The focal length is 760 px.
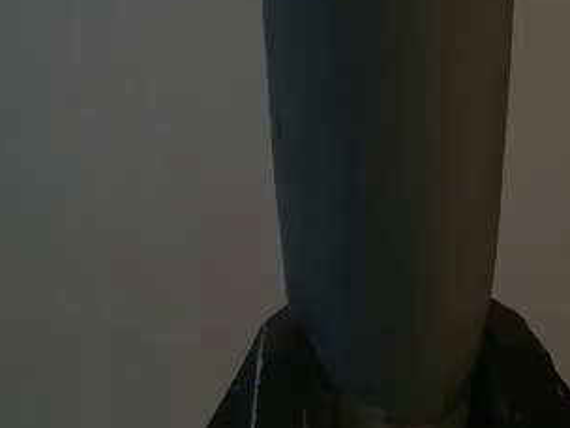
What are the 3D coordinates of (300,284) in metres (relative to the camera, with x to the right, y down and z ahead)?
(0.001, 0.007, 0.079)

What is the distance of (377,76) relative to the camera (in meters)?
0.06

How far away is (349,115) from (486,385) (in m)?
0.03

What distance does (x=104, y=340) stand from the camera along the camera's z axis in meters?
0.82

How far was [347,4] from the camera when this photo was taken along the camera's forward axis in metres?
0.06

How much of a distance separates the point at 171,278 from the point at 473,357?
71.9cm

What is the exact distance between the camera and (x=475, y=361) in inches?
3.24

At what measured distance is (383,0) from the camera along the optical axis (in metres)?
0.06

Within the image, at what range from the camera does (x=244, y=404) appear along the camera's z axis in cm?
8.1

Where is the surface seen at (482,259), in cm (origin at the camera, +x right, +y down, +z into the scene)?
(1.9, 0.4, 7.5)

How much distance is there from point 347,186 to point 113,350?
0.80 m

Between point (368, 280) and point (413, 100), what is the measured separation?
18 mm

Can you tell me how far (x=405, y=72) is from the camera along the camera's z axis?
2.44 inches

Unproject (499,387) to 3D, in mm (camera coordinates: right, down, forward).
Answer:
(21, 17, 77)

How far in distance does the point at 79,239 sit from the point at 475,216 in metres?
0.75

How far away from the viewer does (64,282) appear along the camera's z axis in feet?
2.64

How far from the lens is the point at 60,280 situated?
0.81 metres

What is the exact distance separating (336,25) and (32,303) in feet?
2.66
